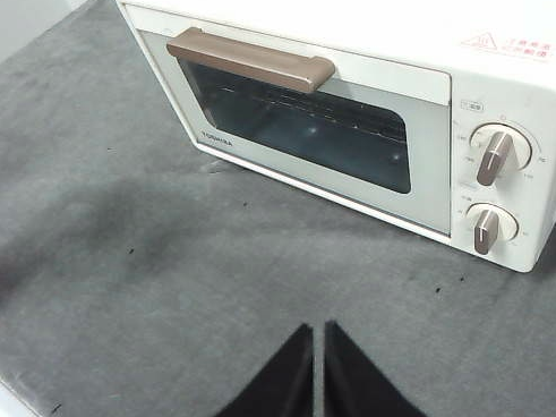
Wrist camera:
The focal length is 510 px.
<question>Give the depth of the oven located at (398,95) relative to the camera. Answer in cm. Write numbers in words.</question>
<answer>Thirty-two centimetres.</answer>
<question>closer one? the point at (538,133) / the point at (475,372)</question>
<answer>The point at (538,133).</answer>
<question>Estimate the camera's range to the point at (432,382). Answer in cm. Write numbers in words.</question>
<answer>Thirty-seven centimetres.</answer>
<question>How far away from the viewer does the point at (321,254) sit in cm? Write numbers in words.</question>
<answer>Forty-seven centimetres.</answer>
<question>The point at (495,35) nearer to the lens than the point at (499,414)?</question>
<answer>Yes.</answer>
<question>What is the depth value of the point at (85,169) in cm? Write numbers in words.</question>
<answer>Sixty-three centimetres.</answer>
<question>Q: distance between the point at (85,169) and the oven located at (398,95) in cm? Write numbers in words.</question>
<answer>Forty-three centimetres.</answer>
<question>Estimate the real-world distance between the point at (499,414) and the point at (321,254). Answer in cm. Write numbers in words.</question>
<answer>Twenty centimetres.</answer>
